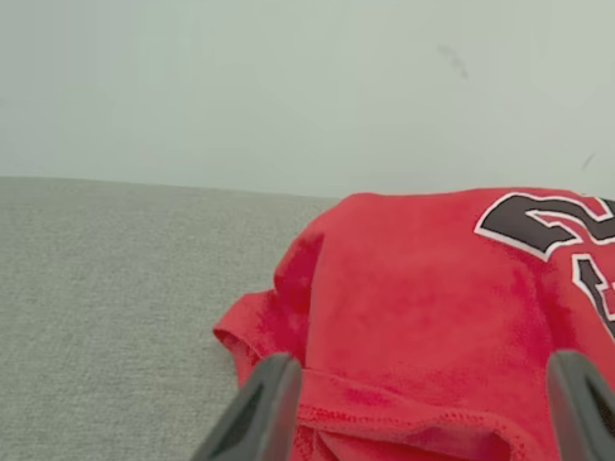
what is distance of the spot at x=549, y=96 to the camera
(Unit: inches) I'd estimate 24.7 in.
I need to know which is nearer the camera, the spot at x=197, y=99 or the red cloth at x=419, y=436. The red cloth at x=419, y=436, by the look of it.
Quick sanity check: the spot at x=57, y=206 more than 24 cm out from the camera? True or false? True
